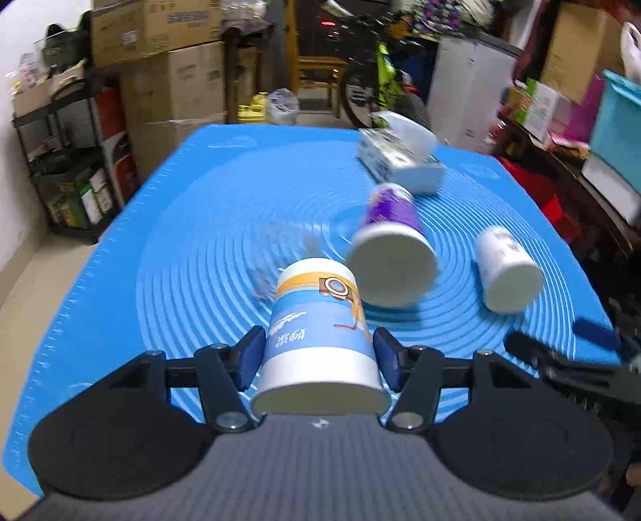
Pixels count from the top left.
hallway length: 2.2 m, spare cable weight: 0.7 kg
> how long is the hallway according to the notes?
2.2 m
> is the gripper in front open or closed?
it's open, with its fingers spread apart.
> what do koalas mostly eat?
koalas mostly eat eucalyptus leaves.
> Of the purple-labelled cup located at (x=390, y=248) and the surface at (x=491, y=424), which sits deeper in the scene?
purple-labelled cup located at (x=390, y=248)
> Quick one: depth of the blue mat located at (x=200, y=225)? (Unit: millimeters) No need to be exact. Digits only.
327
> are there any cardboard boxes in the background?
yes, there are cardboard boxes in the background.
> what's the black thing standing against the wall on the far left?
a small shelf rack
